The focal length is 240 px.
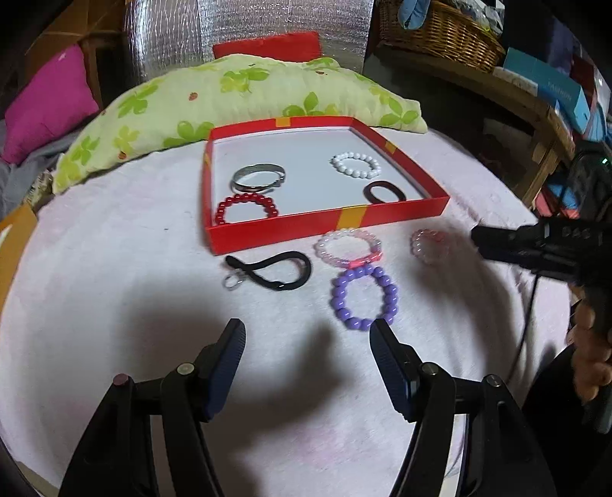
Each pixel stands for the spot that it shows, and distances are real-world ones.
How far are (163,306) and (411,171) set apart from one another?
33.2 cm

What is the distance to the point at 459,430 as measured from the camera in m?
0.11

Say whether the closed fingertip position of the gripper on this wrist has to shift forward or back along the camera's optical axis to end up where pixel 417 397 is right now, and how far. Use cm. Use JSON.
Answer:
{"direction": "back", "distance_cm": 6.5}

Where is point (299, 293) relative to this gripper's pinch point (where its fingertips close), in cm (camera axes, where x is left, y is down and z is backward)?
(0.5, -1.1, -4.6)

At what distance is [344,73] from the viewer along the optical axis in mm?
397

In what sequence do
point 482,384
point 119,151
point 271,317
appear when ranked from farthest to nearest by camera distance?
point 119,151 → point 271,317 → point 482,384

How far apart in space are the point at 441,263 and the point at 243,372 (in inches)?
7.88

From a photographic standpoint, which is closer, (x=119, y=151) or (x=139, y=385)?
(x=139, y=385)

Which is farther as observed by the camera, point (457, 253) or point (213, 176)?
point (213, 176)

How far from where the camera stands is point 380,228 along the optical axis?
0.743ft

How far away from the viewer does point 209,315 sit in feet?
0.53

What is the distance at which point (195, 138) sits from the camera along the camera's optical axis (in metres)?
0.35

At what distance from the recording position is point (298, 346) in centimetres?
15.2

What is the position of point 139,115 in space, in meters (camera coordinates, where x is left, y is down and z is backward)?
(0.310, -0.274, -0.288)

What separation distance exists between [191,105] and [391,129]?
1.427 feet

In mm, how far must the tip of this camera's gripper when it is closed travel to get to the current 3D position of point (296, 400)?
54

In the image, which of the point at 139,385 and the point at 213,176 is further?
the point at 213,176

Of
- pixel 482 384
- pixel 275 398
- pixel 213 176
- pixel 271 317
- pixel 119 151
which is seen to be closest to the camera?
pixel 482 384

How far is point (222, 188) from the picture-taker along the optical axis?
24.9 cm

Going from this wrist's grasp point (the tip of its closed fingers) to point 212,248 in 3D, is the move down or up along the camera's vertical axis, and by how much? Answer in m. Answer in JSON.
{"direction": "up", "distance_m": 0.046}

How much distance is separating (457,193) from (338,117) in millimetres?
250

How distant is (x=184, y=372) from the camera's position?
0.07 metres

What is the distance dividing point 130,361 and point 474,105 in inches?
46.15

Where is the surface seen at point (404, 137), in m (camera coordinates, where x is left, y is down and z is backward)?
(-0.219, -0.280, -0.438)

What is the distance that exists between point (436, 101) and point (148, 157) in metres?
1.15

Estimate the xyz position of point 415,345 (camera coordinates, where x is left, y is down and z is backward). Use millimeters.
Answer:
(-82, 62, -154)

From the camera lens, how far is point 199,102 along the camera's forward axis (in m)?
0.32
